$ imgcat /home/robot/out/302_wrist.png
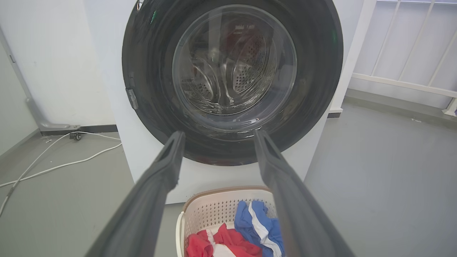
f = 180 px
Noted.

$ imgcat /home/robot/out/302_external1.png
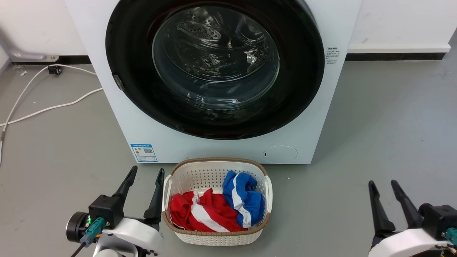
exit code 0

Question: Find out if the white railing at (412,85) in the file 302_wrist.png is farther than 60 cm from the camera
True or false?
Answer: true

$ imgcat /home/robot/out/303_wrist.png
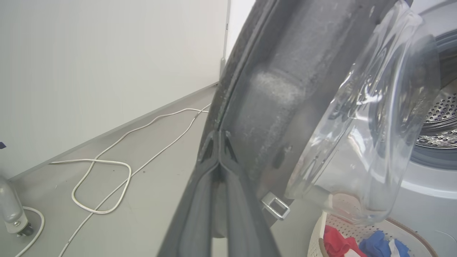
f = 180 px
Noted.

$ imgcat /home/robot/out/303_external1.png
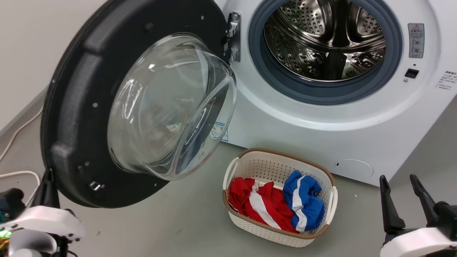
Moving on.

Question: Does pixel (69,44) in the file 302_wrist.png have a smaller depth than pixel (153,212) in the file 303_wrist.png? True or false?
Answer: false

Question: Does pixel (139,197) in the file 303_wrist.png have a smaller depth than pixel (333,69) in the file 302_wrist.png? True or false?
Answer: false

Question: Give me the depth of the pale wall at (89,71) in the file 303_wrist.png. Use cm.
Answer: approx. 65.5 cm

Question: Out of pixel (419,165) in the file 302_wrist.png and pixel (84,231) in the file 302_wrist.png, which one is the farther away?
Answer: pixel (419,165) in the file 302_wrist.png

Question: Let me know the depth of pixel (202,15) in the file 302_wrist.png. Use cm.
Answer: approx. 35.6 cm

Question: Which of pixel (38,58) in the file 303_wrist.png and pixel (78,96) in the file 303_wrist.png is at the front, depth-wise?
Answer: pixel (38,58) in the file 303_wrist.png

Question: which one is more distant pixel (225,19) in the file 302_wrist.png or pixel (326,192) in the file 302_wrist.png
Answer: pixel (326,192) in the file 302_wrist.png

